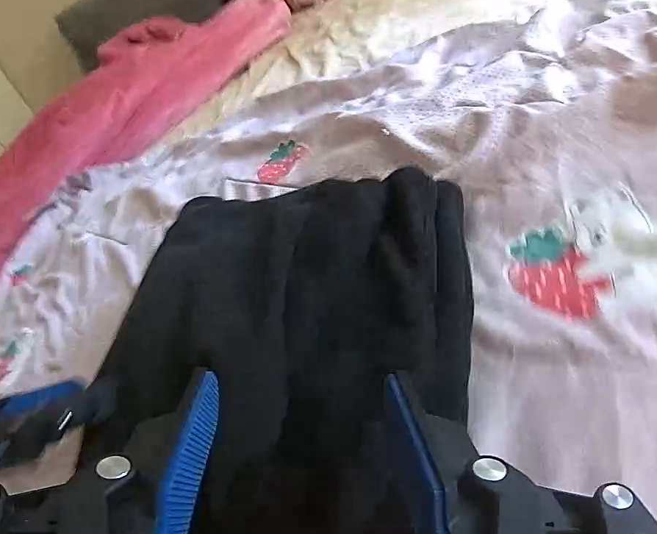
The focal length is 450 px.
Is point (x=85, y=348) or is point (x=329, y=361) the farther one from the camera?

Point (x=85, y=348).

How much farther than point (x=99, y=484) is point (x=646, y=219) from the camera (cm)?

13.0 cm.

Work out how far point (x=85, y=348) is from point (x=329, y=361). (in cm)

29.1 cm.

